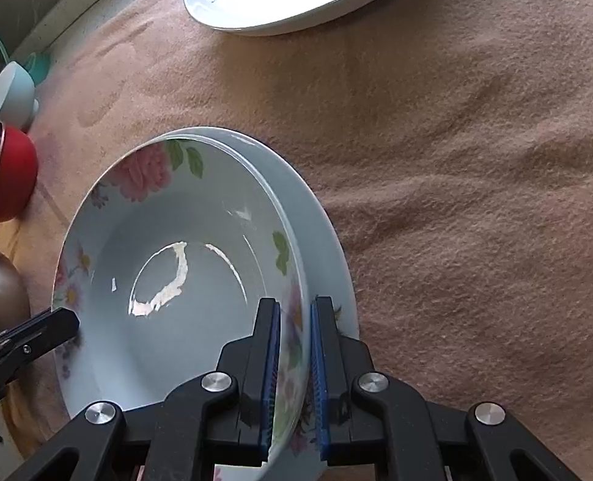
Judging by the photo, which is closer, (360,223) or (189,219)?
(360,223)

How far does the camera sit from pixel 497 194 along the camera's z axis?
0.434 feet

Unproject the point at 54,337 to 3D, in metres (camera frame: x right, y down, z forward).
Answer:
(-0.138, 0.058, 0.179)

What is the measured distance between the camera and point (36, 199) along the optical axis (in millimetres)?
311

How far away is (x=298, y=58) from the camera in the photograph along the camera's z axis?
18.3cm

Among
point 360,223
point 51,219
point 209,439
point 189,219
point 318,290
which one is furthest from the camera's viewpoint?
point 51,219

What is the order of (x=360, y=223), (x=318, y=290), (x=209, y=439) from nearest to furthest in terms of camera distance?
1. (x=209, y=439)
2. (x=318, y=290)
3. (x=360, y=223)

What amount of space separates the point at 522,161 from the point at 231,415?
13.5 centimetres

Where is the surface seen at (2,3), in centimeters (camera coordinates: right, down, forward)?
(-49.0, -37.8, 38.3)

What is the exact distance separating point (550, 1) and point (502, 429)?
0.183 m

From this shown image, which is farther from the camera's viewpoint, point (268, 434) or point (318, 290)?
point (318, 290)

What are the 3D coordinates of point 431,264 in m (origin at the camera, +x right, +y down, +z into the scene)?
(0.052, 0.010, 0.141)

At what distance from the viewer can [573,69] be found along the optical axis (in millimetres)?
119

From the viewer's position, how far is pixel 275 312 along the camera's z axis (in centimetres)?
11.5

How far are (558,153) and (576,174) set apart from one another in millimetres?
11

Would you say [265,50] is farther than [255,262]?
Yes

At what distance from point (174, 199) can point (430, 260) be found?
0.124 meters

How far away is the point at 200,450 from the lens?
0.061m

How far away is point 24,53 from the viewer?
19.83 inches

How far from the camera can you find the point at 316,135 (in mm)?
173

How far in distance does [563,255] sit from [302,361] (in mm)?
103

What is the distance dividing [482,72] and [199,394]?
0.161m

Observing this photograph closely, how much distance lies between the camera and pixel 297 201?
136 mm
